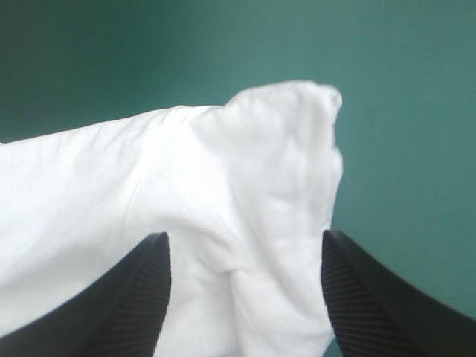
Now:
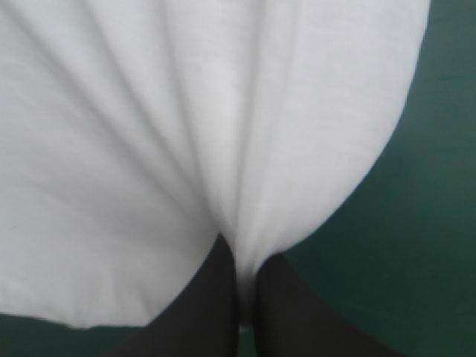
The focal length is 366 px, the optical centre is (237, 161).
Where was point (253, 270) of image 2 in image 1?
on the gripper
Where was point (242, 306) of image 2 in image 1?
on the gripper
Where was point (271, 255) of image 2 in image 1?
on the gripper
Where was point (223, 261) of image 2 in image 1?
on the gripper
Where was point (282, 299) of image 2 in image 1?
on the gripper
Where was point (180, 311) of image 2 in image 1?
on the gripper
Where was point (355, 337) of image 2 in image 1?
on the gripper
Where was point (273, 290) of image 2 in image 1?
on the gripper
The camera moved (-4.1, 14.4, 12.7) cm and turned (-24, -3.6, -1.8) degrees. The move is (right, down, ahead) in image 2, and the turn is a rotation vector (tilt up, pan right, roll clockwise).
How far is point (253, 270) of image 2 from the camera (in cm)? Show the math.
In image 1: it moves with the camera, so can't triangulate
Depth by eye ≈ 9.5 cm
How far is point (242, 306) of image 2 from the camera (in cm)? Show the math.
In image 1: it moves with the camera, so can't triangulate
Depth by eye ≈ 10.6 cm
